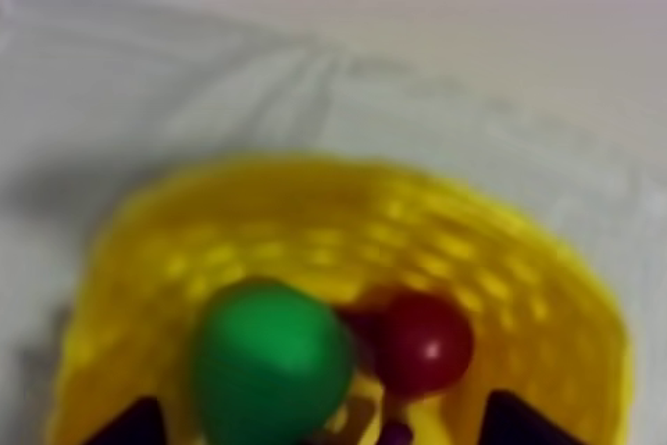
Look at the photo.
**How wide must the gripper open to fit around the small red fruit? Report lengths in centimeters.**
I'd put it at 4.5cm.

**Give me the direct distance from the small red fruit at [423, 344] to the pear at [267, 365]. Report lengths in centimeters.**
That's roughly 6.9cm.

